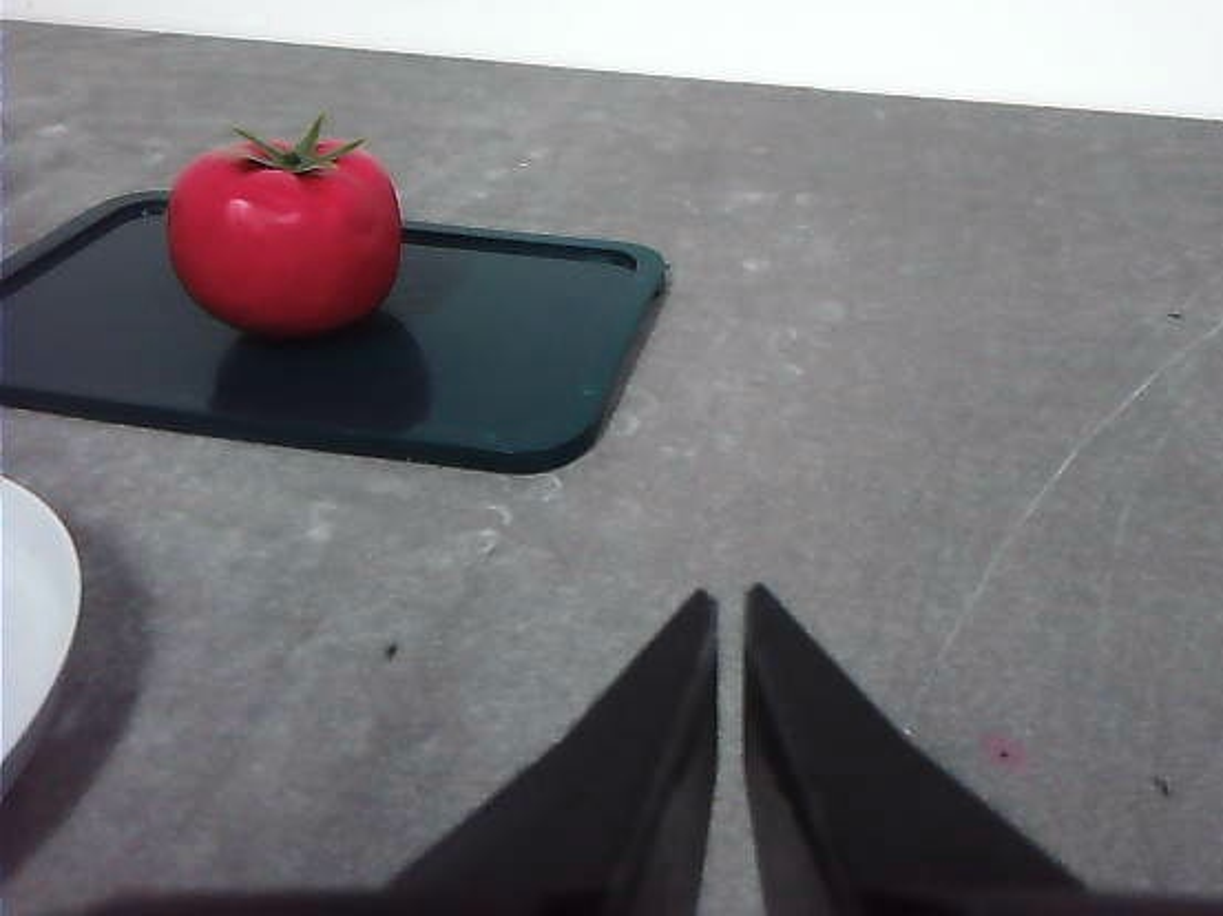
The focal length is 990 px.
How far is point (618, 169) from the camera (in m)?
0.551
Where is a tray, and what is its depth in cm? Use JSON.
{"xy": [494, 361], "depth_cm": 37.5}
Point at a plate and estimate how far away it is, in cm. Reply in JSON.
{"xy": [40, 585], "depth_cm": 26.4}
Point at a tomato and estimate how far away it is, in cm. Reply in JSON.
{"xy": [281, 231], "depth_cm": 34.1}
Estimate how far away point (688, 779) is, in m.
0.094
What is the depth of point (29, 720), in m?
0.213
